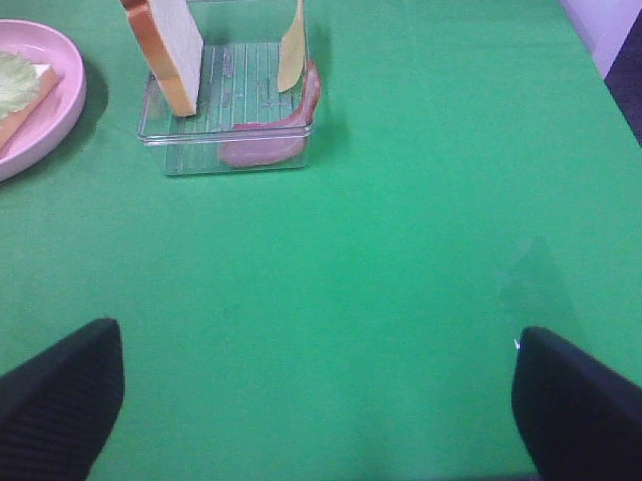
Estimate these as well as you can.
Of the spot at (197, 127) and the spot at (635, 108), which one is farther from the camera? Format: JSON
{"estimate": "spot at (635, 108)"}
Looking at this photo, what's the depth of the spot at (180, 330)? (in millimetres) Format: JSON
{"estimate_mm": 364}
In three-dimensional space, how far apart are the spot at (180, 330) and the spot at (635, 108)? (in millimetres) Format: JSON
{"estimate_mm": 1380}
